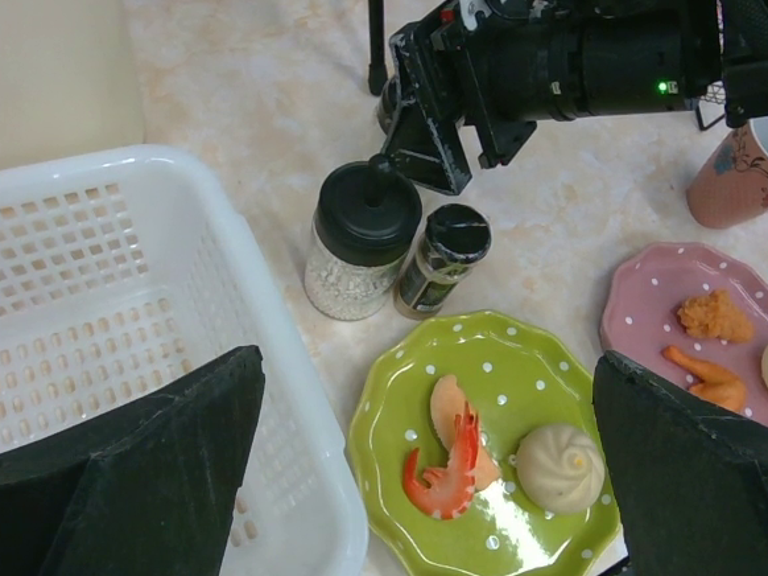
Rotating the image by a full turn, which half holds the white basket @ (61,278), left or right?
left
If you stood opposite the camera facing the lens, which side is the white basket @ (61,278) on, right or left?
right
